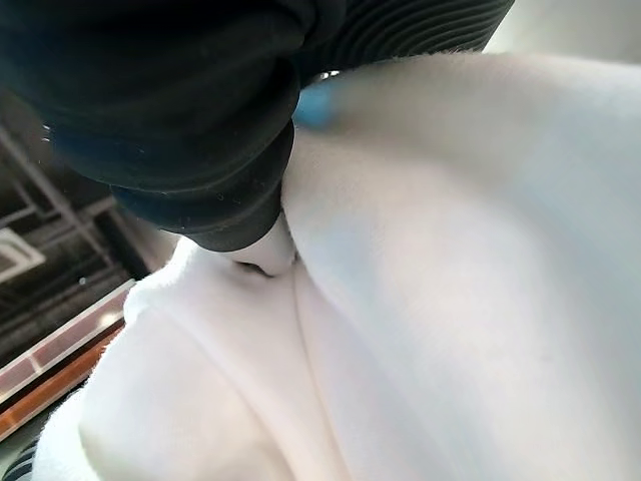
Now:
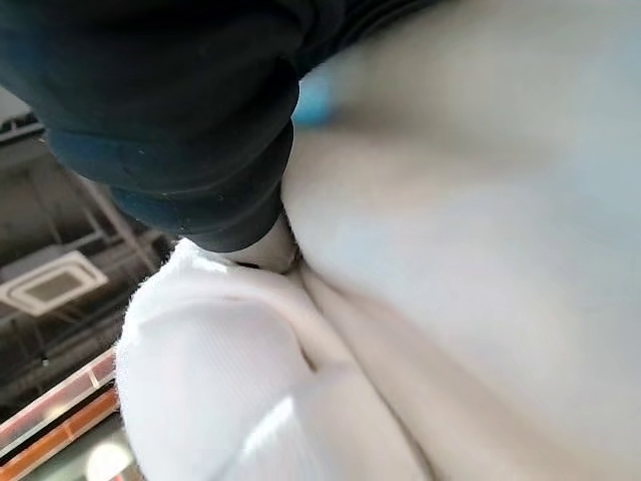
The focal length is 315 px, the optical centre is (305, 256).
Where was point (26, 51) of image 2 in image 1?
on the gripper
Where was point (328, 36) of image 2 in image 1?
on the gripper
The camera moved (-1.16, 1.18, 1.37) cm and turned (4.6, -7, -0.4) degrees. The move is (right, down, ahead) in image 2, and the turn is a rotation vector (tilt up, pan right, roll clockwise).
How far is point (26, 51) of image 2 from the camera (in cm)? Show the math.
Same point in image 1: it moves with the camera, so can't triangulate
Estimated depth ≈ 4.2 cm
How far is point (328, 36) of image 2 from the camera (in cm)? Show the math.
Same point in image 1: it moves with the camera, so can't triangulate
Estimated depth ≈ 6.7 cm
